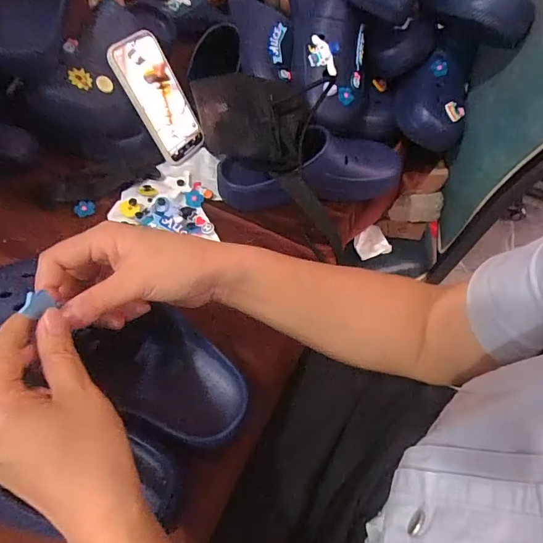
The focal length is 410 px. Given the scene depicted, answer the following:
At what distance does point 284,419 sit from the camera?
0.446m

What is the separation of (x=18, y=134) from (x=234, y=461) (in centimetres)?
47.7

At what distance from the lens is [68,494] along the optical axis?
0.707 feet

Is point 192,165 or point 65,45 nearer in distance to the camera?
point 65,45

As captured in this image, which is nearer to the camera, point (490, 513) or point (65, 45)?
point (490, 513)

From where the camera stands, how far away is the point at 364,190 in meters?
0.591

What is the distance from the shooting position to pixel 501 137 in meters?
0.594

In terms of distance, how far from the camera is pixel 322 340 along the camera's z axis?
365mm

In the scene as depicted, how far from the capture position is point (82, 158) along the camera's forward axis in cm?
56.6

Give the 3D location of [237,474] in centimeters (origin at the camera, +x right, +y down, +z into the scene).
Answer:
(-3.4, 20.3, 41.3)

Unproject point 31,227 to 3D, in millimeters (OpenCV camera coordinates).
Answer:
(-299, -54, 515)

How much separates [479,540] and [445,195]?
623 mm

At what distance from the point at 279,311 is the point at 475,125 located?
0.509m

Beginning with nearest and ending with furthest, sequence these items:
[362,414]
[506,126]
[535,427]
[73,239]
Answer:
[535,427]
[73,239]
[362,414]
[506,126]

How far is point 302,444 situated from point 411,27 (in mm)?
578

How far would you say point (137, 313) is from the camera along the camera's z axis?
0.324 metres

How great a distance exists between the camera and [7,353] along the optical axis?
237mm

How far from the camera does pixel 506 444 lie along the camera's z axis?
220mm

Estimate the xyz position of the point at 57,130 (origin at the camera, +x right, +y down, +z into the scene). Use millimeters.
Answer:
(-280, -184, 539)

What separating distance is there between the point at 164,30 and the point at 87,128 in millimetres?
280

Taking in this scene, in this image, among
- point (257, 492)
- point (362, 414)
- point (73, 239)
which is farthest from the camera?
point (362, 414)

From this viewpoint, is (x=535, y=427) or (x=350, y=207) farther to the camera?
(x=350, y=207)

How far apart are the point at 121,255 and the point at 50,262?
0.046 metres
